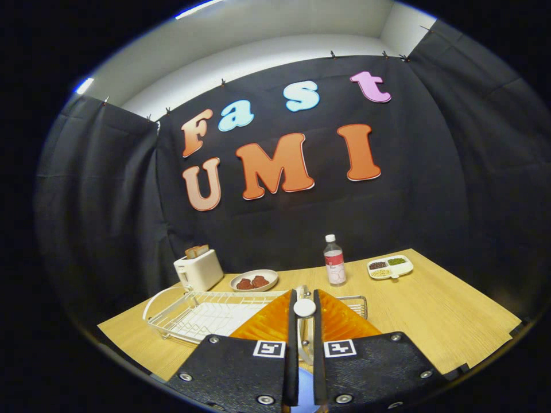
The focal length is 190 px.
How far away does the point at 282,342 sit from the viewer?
0.06 metres

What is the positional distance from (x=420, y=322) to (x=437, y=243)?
2.004ft

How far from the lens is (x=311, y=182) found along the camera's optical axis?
80.2 centimetres

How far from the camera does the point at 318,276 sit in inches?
24.15

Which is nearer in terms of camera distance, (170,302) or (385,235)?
(170,302)

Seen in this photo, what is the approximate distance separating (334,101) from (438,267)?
0.92 metres

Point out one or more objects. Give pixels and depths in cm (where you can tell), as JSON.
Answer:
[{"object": "white toaster", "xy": [198, 269], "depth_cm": 63.9}, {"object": "white wire dish rack", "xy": [192, 315]}, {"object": "ribbed orange plate", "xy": [270, 327], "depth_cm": 8.1}, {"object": "plastic bottle", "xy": [334, 261], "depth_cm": 50.0}, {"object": "spoon", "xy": [305, 308], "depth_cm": 9.8}, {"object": "divided snack tray", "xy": [390, 267], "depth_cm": 49.0}]

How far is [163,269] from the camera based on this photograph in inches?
39.04

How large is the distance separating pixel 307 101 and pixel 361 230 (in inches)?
29.99

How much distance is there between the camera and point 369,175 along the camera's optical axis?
2.378 ft

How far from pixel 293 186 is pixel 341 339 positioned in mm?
786

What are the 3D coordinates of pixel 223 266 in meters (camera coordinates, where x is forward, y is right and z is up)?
(0.969, -0.298, -0.374)

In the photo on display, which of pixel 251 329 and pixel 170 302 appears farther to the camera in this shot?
pixel 170 302

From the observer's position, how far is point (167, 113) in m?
1.09

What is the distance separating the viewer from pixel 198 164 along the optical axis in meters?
0.99

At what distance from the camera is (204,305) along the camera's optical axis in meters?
0.51

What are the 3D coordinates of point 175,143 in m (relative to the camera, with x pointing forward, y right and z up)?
(1.047, -0.669, 0.470)

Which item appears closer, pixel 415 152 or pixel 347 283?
pixel 347 283
